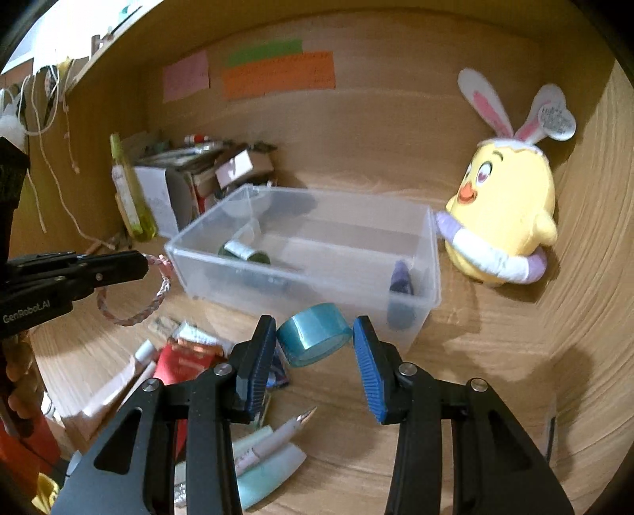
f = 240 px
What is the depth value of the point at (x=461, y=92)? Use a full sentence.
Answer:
The depth of the point at (x=461, y=92) is 0.232 m.
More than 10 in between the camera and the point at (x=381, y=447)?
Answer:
no
